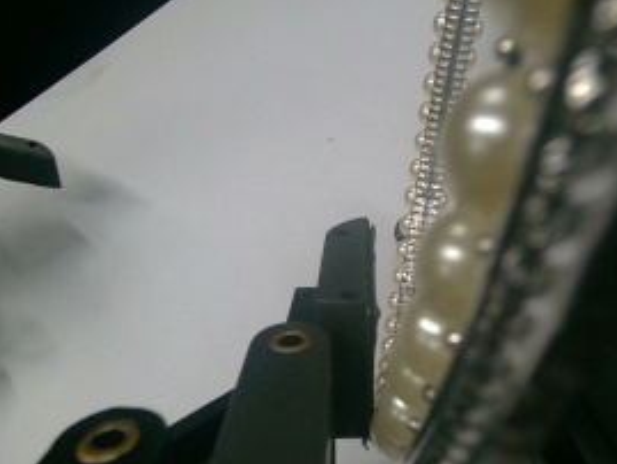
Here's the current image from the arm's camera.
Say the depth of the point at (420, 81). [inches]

9.0 inches

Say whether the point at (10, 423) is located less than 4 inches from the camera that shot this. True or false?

false

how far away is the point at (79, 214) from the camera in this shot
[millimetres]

278 millimetres

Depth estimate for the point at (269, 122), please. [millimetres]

260 millimetres

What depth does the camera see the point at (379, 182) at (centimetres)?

19.5 centimetres

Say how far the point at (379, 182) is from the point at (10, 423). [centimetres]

16.2 centimetres

